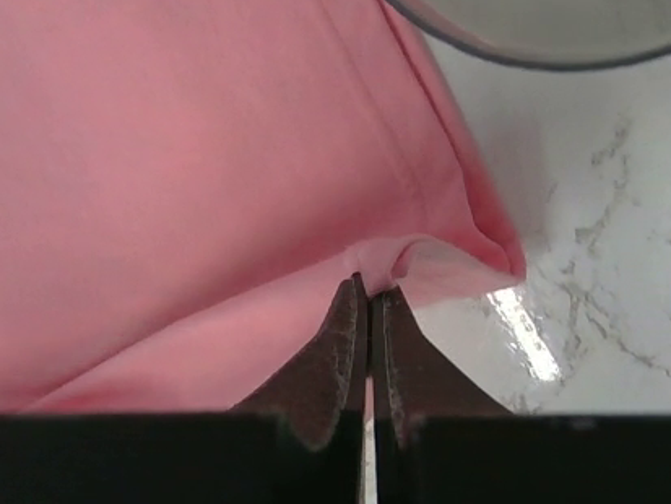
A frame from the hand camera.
**What is the distance between the camera and the spot at (38, 114) in meters?**
0.277 m.

**distance camera the spot at (98, 399)
Use meters.**
0.329 m.

**In terms of distance to the camera, which is greater: the spot at (44, 405) or the spot at (444, 176)?**
The spot at (44, 405).

**Tell me how far into the scene the spot at (119, 368) sits, measured from the camera. Use meters.**
0.316 m.

**depth of the spot at (468, 181)
Use meters.**
0.199 m.

